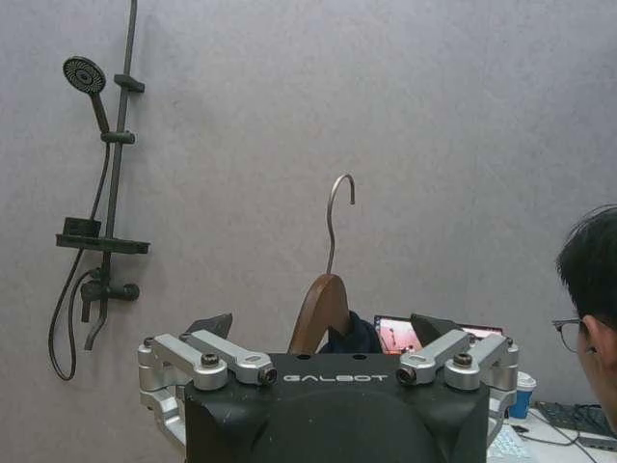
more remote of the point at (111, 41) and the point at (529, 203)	The point at (111, 41).
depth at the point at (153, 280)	1.32 m.
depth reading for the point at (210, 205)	1.30 m.
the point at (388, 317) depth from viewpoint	1.06 m.
